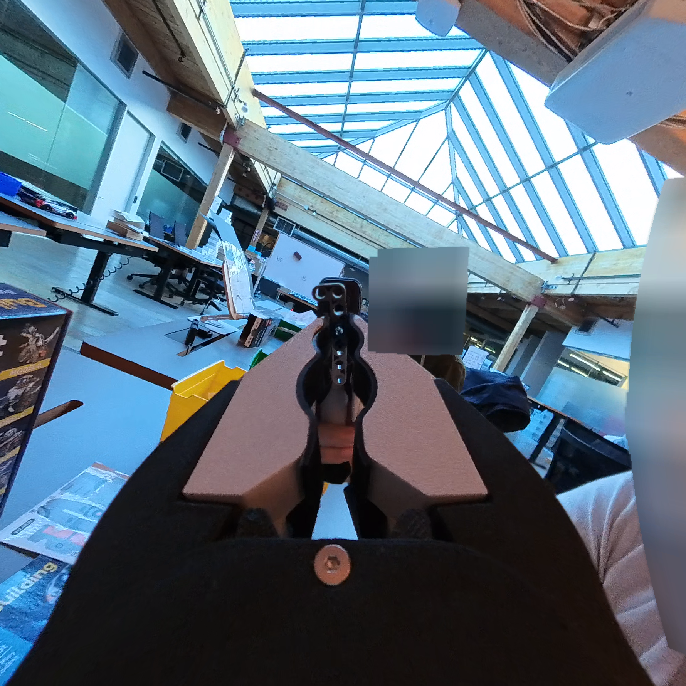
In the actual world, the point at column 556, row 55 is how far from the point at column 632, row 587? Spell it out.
two thousand seven hundred forty-one millimetres
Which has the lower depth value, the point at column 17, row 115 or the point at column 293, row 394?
the point at column 293, row 394
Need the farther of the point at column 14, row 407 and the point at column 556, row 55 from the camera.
the point at column 556, row 55
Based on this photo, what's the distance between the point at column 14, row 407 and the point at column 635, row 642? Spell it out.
five hundred seventy-five millimetres
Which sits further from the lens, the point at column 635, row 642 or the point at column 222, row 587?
the point at column 635, row 642
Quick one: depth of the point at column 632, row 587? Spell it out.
two hundred ninety-six millimetres
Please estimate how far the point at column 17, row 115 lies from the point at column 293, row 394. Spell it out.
five thousand eight hundred sixty-eight millimetres
